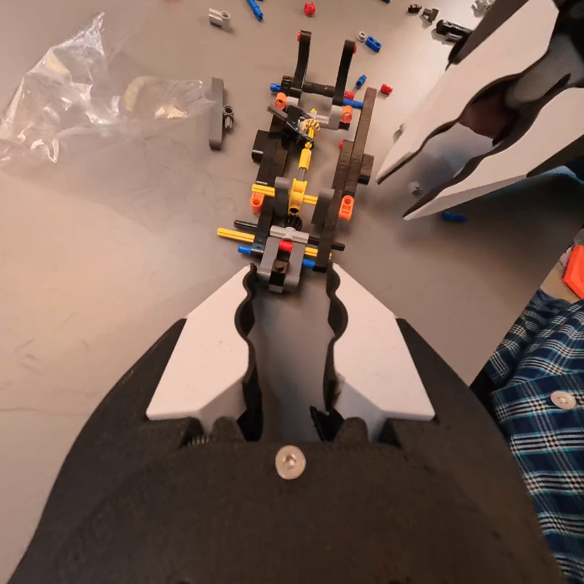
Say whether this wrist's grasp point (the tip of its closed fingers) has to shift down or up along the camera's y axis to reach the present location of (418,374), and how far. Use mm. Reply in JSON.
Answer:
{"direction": "down", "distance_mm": 39}

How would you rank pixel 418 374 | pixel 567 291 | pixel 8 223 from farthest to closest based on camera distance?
pixel 567 291, pixel 8 223, pixel 418 374

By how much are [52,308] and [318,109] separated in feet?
0.733

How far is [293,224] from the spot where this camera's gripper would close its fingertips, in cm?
2.7

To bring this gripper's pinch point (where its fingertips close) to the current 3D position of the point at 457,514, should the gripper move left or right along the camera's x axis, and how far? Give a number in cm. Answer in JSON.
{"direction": "right", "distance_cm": 2.9}

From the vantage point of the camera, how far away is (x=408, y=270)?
0.188 meters

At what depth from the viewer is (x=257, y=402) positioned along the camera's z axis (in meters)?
0.137

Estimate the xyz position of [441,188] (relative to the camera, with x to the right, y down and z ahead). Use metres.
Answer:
(0.091, -0.063, 0.149)

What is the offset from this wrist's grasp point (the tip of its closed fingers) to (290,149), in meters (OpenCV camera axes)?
(-0.002, -0.090, 0.029)

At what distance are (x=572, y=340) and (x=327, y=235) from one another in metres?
0.194

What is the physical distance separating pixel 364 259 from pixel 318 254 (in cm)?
4.8

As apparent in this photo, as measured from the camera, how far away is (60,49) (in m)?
0.153

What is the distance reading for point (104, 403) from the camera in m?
0.064

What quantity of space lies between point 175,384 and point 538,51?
0.216 m

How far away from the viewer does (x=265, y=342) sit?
147 millimetres

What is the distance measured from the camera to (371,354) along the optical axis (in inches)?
3.05

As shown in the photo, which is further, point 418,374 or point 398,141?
point 398,141

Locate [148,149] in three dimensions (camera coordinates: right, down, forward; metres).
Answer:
(-0.090, -0.090, 0.154)

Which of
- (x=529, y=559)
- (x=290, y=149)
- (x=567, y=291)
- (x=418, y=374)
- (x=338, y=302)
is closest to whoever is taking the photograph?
(x=529, y=559)

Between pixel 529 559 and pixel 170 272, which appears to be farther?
pixel 170 272

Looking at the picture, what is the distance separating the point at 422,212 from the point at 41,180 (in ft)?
0.736

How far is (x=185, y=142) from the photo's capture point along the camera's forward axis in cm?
16.2

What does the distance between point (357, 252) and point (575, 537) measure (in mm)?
202

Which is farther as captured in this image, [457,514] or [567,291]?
[567,291]

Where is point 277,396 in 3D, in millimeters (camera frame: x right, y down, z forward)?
(-8, 60, 142)

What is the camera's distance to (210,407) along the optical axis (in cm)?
6.3

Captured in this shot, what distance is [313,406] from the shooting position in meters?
0.146
